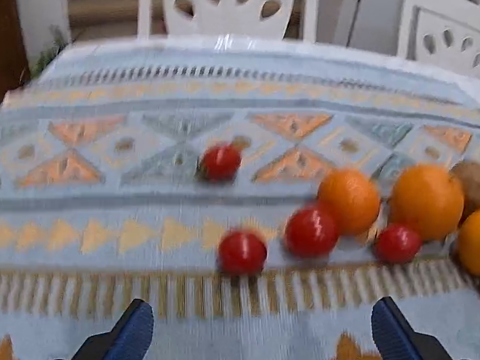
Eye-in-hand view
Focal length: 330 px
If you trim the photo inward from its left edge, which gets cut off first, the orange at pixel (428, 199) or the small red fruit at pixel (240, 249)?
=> The small red fruit
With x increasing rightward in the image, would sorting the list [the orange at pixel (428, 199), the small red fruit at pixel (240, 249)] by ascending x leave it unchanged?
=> No
